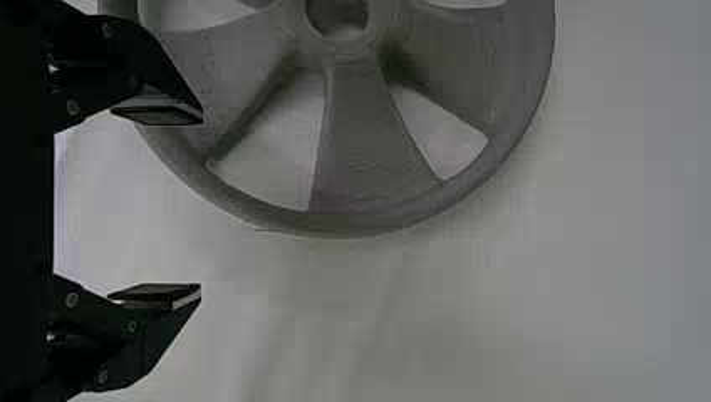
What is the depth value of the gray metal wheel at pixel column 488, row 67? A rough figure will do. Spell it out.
two hundred sixty millimetres

